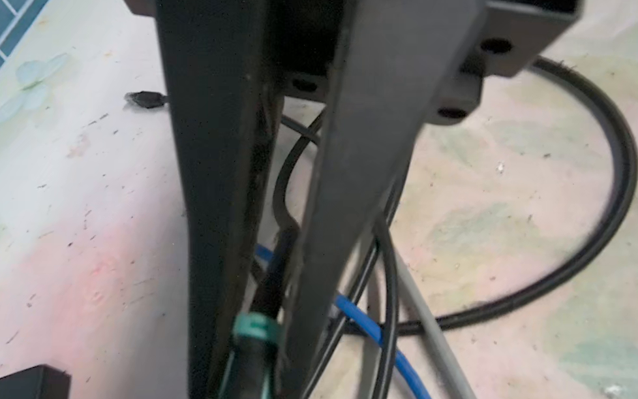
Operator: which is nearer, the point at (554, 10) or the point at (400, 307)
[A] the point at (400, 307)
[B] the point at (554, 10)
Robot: B
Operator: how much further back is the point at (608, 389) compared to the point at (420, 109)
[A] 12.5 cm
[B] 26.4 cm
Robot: A
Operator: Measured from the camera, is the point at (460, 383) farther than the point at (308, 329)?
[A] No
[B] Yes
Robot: B
